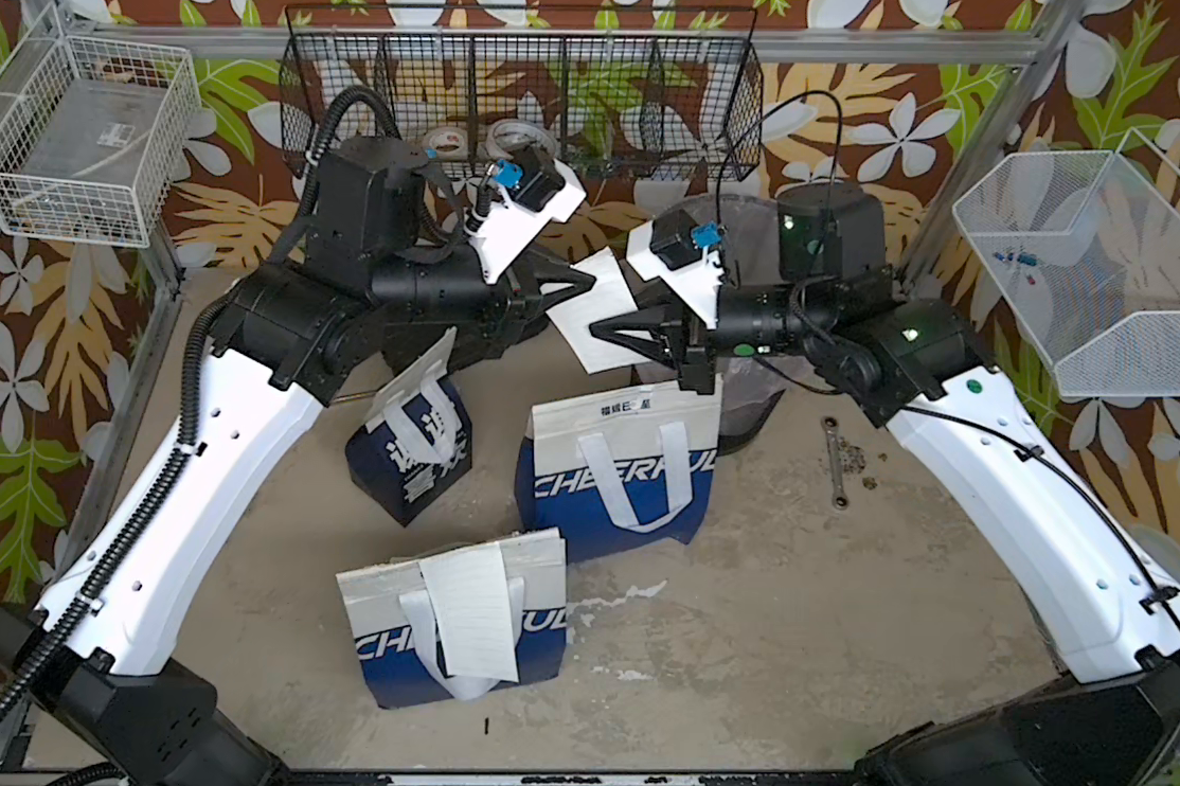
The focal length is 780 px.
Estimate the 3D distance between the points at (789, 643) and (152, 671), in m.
0.696
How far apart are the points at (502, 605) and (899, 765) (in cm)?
35.0
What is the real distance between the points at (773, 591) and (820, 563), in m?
0.072
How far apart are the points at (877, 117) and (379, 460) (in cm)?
80.2
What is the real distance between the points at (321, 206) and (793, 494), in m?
0.757
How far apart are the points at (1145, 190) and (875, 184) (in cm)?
37.0
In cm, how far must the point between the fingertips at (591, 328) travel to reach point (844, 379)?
21.0
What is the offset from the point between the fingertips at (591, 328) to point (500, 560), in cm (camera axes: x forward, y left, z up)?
1.3, 7.7, -20.0
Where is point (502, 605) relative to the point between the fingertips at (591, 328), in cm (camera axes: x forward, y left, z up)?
2.1, 7.5, -24.1
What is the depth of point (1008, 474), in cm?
45.7
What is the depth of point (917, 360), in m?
0.494
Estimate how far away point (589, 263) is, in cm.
60.0
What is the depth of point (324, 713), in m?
0.826
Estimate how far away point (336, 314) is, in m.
0.457
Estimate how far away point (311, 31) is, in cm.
93.7
